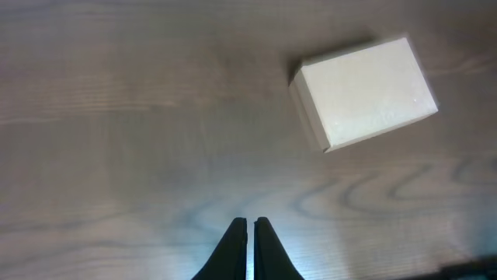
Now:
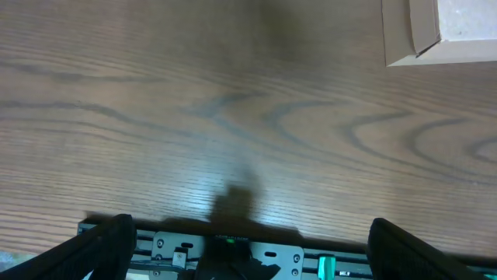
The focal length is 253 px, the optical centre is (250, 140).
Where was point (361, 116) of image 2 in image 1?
[303, 192]
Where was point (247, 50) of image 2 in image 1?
[206, 167]
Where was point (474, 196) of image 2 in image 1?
[404, 229]
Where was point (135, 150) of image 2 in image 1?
[137, 268]
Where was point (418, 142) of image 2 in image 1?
[351, 200]
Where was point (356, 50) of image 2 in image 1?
[286, 145]
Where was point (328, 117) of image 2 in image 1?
[279, 201]
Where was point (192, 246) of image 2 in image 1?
out of view
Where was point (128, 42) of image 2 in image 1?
[113, 184]
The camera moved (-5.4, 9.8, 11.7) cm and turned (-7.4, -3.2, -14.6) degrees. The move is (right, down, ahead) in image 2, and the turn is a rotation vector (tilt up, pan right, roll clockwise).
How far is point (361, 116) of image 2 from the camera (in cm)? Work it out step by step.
Match in image 1: (303, 192)
Lens distortion: small
Corrected for the turn = (303, 192) rotated by (7.4, 3.2, 14.6) degrees = (306, 173)
Disparity in y = 173 − 116 = 57 px
Pixels from centre = 173 − 140 = 33 px
Depth = (focal length × move down − pixels from centre × move ahead) ÷ disparity = (253 × 9.8 − 33 × 11.7) ÷ 57 = (2479.4 − 386.1) ÷ 57 = 2093.3 ÷ 57 = 36.7 cm
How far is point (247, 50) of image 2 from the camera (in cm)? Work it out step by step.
Match in image 1: (206, 167)
Lens distortion: small
Corrected for the turn = (206, 167) rotated by (7.4, 3.2, 14.6) degrees = (219, 124)
Disparity in y = 124 − 50 = 74 px
Pixels from centre = 124 − 140 = -16 px
Depth = (focal length × move down − pixels from centre × move ahead) ÷ disparity = (253 × 9.8 − (-16) × 11.7) ÷ 74 = (2479.4 − (-187.2)) ÷ 74 = 2666.6 ÷ 74 = 36.0 cm
